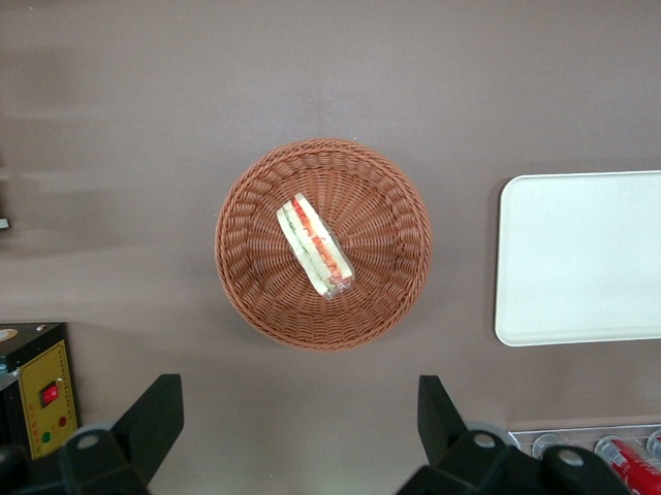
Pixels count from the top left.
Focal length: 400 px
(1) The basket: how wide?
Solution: 11.4 in
